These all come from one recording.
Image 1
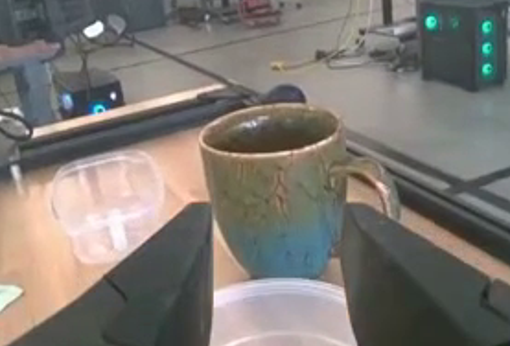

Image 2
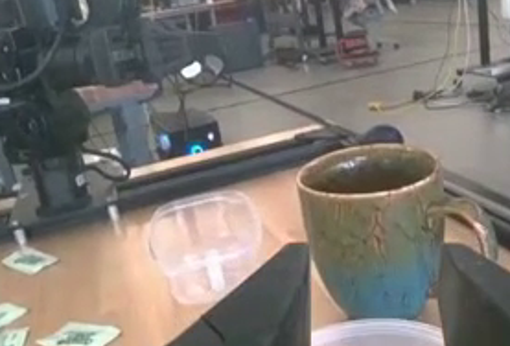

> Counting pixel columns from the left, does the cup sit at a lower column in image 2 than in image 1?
no
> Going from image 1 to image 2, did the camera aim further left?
yes
